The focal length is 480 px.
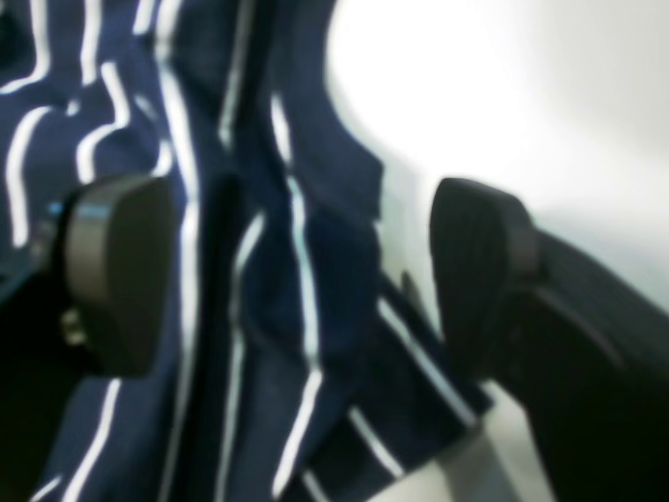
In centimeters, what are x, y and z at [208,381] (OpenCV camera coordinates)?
(-4.1, 4.2, 15.3)

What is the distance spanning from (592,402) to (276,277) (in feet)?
0.338

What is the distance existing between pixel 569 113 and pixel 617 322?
97 mm

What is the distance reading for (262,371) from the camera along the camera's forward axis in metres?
0.151

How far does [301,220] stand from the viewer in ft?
0.515

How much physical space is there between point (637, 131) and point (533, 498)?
0.103 m

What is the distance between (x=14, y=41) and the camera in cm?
19.9

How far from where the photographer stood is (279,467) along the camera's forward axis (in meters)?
0.144

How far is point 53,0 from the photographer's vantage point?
196mm

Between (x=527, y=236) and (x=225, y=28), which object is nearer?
(x=527, y=236)

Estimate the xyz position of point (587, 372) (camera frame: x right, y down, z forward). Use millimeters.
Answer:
(33, 16, 67)

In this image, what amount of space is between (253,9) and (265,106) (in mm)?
35

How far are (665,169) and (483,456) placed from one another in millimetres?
92

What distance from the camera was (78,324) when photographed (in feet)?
0.257

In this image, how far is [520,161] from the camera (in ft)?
0.480

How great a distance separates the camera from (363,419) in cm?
14.4

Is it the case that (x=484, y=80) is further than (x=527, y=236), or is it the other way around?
(x=484, y=80)

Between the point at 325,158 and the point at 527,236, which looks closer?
the point at 527,236

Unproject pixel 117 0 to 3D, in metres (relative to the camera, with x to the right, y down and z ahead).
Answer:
(-0.089, -0.103, 0.188)

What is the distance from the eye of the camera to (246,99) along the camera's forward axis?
16.8 cm
